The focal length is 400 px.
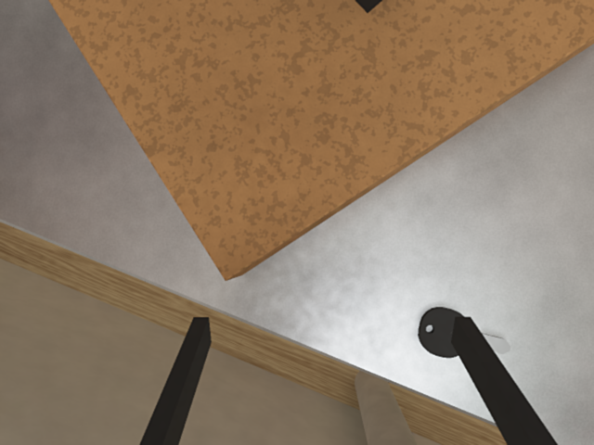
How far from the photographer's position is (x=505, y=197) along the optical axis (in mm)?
207

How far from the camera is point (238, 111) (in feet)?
0.591

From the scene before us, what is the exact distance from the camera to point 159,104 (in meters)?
0.183

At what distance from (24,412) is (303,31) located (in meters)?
0.688

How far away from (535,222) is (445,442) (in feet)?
3.666

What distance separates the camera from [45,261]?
120.8 cm

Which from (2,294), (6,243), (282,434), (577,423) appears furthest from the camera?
(6,243)

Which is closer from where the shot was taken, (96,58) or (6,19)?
(96,58)

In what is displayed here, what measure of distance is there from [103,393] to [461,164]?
751 mm

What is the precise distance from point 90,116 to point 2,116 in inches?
2.07

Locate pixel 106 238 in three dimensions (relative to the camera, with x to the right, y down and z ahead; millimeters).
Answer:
(-105, 9, 220)

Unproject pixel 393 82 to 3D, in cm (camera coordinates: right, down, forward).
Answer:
(4.3, -6.2, 17.6)

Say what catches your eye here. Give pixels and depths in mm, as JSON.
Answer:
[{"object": "key", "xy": [443, 334], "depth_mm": 201}]

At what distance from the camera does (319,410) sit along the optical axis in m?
1.013

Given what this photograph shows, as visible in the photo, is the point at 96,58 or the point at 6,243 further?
the point at 6,243

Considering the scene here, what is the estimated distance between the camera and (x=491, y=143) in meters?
0.209

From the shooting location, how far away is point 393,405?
2.828 ft

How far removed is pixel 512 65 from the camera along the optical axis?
6.81 inches
